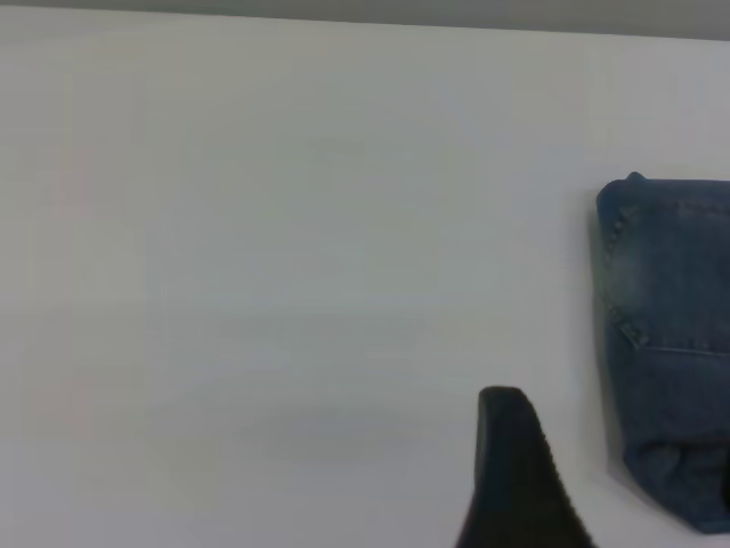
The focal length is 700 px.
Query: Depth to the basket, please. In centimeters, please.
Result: not found
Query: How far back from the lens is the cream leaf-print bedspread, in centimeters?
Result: not found
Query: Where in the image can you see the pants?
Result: (673, 344)
